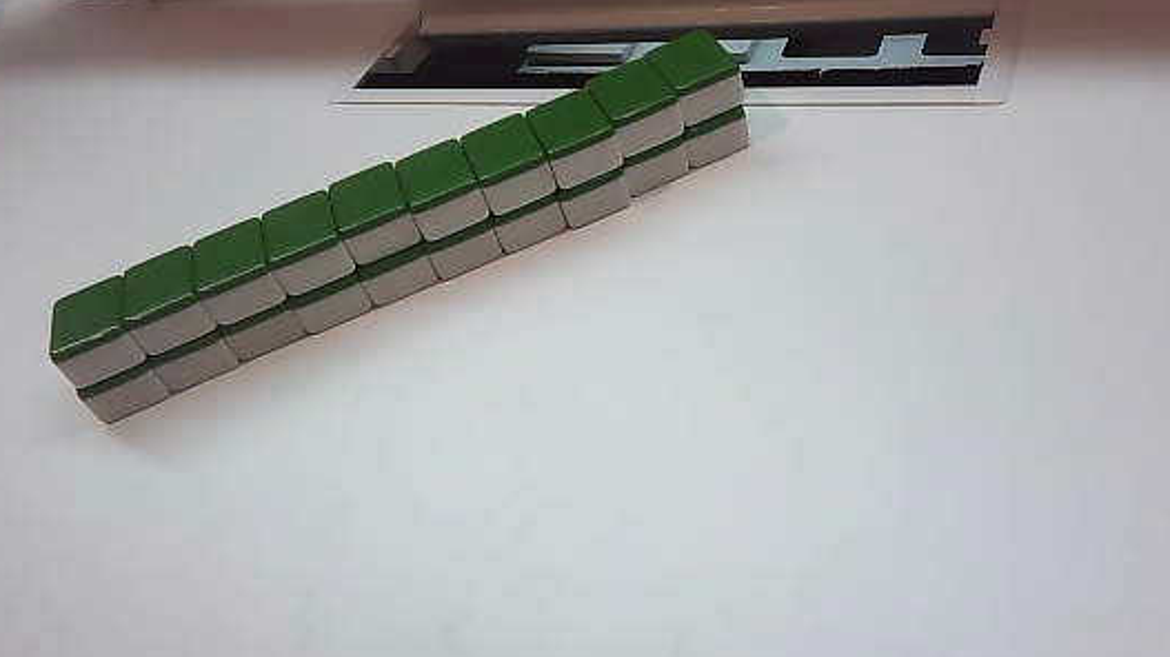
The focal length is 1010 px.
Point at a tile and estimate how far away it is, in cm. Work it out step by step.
Pixel: (92, 347)
Edge pixels: (49, 351), (121, 322)
Span in pixels = sqrt((121 - 49)^2 + (351 - 322)^2) = 78 px
True span: about 3.2 cm
Depth = focal length * true span / span in pixels = 1010 * 3.2 / 78 = 41.4 cm
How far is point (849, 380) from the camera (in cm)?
37.9
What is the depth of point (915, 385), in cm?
36.9
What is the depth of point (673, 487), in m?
0.363
